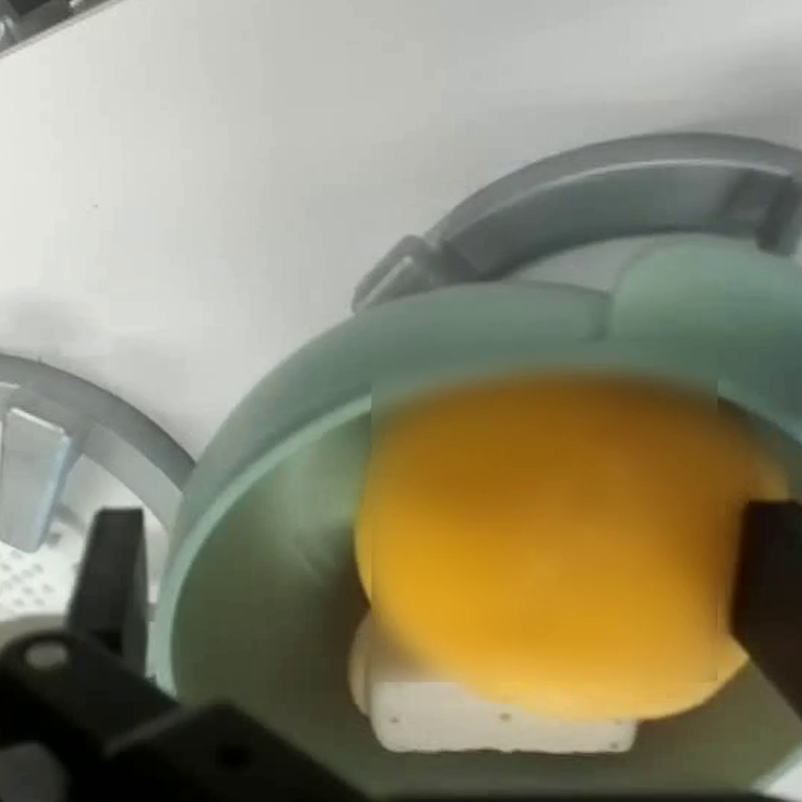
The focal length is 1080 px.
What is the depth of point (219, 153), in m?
0.22
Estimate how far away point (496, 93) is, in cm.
20.0
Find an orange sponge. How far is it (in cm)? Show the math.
Location: (557, 549)
Edge pixels: (360, 504), (733, 579)
Apparent span = sqrt((733 - 360)**2 + (579 - 504)**2) = 380 px
Physical span ~ 5.7 cm
Distance from the camera = focal length * physical span / apparent span = 1080 * 5.7 / 380 = 16.2 cm
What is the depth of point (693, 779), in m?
0.19
